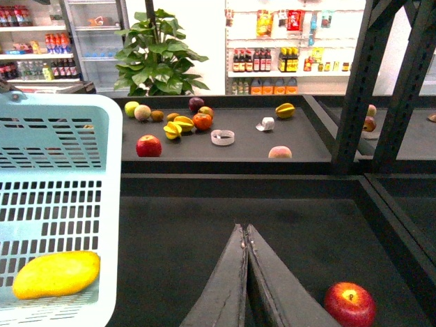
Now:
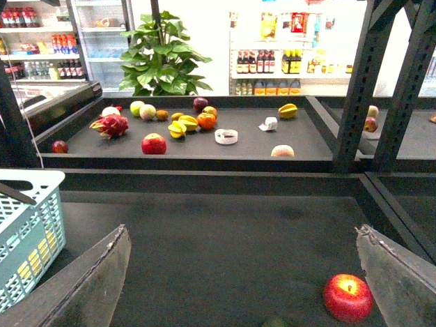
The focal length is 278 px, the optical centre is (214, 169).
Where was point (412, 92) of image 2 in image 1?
[413, 92]
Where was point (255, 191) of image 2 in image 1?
[253, 194]
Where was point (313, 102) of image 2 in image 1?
[311, 101]
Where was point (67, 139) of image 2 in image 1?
hidden
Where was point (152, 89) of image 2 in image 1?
[148, 89]
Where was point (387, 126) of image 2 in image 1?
[387, 126]
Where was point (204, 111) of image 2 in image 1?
[200, 111]
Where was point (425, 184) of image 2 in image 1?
[425, 185]
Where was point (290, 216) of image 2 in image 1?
[288, 220]
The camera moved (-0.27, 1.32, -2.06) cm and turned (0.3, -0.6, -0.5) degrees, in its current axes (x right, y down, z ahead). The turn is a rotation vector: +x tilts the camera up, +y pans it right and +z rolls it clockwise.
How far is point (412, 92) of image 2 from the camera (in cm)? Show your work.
Match in image 1: (413, 92)
Lens distortion: small
Corrected for the turn = (413, 92) rotated by (-0.3, 0.6, 0.5) degrees = (418, 95)
Shift in x = 418 - 412 = 6 px, too small to triangulate
Depth ~ 71.0 cm
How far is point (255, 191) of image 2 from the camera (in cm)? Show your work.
Match in image 1: (253, 194)
Lens distortion: small
Corrected for the turn = (253, 194) rotated by (-0.3, 0.6, 0.5) degrees = (256, 196)
Shift in y = 196 - 191 = 5 px, too small to triangulate
Depth ~ 81.7 cm
